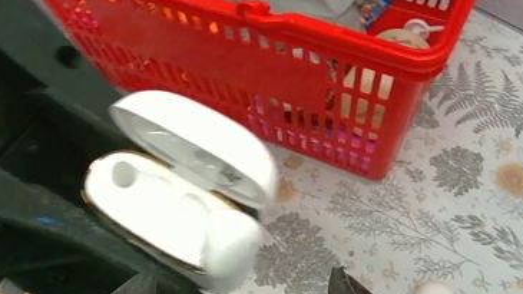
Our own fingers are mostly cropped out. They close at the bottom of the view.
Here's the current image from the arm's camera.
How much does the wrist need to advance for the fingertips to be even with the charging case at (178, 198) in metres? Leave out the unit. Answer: 0.024
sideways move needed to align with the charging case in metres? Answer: 0.018 to the left
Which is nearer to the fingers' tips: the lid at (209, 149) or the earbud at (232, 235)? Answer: earbud
